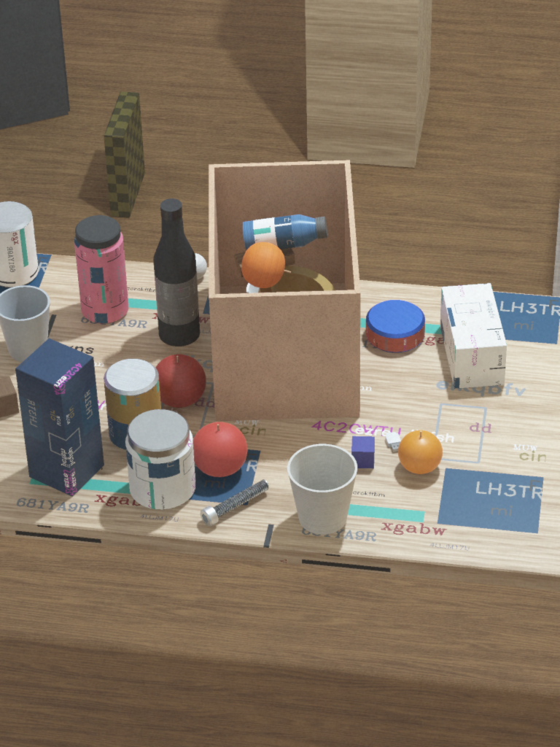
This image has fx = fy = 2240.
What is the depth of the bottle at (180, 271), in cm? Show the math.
Physical size ~ 5.8 cm
Endpoints: (154, 273), (196, 271)
Apparent size = sqrt((196 - 154)**2 + (273 - 271)**2) = 42 px
Distance from the camera = focal length * physical size / apparent size = 2240 * 5.8 / 42 = 309.3 cm
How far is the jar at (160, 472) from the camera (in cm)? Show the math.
Physical size ~ 13.1 cm
Endpoints: (157, 409), (163, 508)
Apparent size = sqrt((163 - 157)**2 + (508 - 409)**2) = 99 px
Distance from the camera = focal length * physical size / apparent size = 2240 * 13.1 / 99 = 296.4 cm
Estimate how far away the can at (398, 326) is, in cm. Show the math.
Physical size ~ 8.3 cm
Endpoints: (366, 326), (424, 326)
Apparent size = 424 - 366 = 58 px
Distance from the camera = focal length * physical size / apparent size = 2240 * 8.3 / 58 = 320.6 cm
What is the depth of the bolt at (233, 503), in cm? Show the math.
Physical size ~ 10.2 cm
Endpoints: (202, 519), (268, 486)
Apparent size = sqrt((268 - 202)**2 + (519 - 486)**2) = 74 px
Distance from the camera = focal length * physical size / apparent size = 2240 * 10.2 / 74 = 308.8 cm
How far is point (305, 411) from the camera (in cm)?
308.5
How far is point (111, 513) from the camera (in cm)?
296.1
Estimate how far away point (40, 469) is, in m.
2.991
